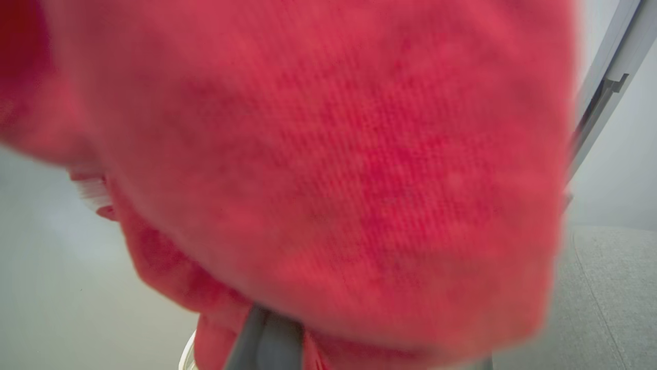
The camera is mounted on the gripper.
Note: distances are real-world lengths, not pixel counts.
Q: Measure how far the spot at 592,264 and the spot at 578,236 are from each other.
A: 6.1 cm
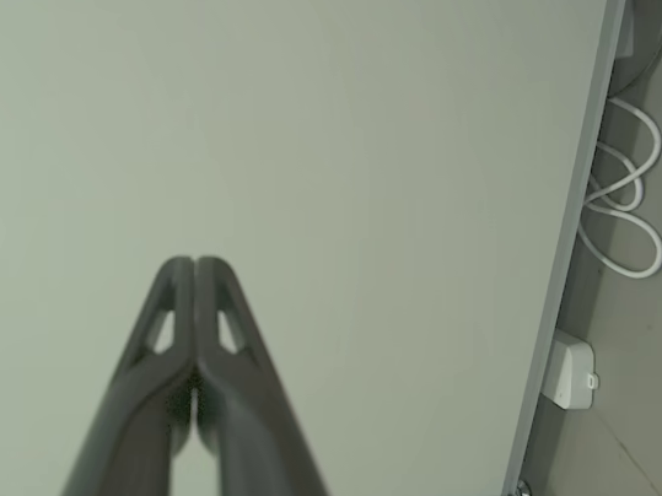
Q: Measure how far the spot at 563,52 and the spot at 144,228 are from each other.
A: 48.6 cm
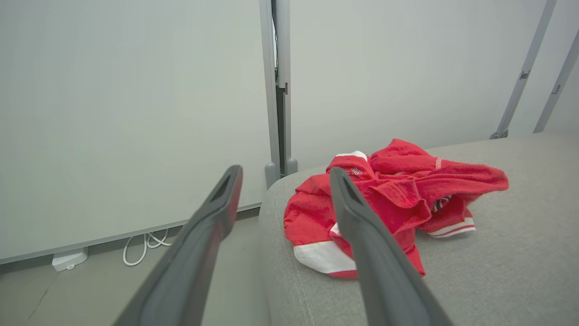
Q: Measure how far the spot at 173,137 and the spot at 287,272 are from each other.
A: 49.7 cm
